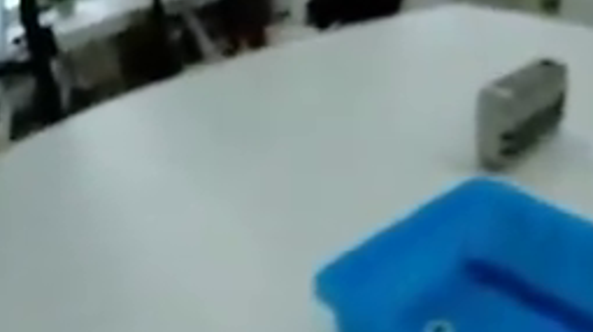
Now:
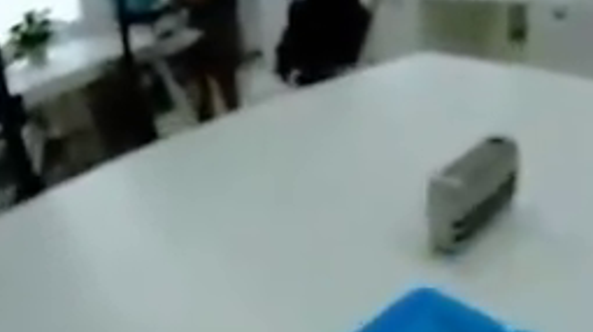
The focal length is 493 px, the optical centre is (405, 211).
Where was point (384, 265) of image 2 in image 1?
[430, 177]
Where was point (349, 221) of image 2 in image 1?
[392, 138]
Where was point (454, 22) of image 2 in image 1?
out of view
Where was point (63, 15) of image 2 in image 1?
out of view
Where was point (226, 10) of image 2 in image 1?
out of view
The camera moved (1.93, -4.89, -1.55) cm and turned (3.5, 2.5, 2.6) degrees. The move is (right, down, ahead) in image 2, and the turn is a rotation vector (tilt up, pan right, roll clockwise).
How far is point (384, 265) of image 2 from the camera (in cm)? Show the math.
Match in image 1: (430, 177)
Lens distortion: small
With the camera's turn undone = (430, 177) rotated by (-3.5, -2.5, -2.6) degrees = (408, 207)
Shift in y = 207 − 265 = -58 px
Pixels from centre = 207 − 211 = -4 px
Depth = (focal length × move down − pixels from centre × move ahead) / shift = (493 × (-4.89) − (-4) × (-1.55)) / (-58) = (-2410.77 − 6.2) / (-58) = -2416.97 / (-58) = 41.7 cm
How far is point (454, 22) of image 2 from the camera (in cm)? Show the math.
Match in image 1: out of view, so can't triangulate
Depth by eye ≈ 317.6 cm
